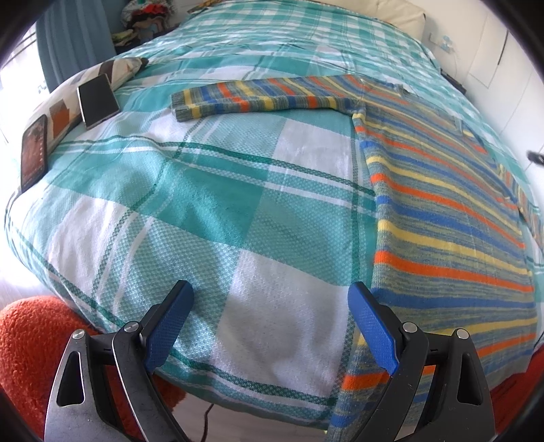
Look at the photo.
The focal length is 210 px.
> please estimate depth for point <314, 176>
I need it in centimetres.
17.4cm
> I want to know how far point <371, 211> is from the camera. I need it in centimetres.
16.3cm
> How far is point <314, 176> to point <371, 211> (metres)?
0.057m
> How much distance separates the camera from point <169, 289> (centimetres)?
11.0cm
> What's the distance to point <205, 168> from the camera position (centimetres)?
17.4cm
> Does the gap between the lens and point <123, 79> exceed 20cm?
yes
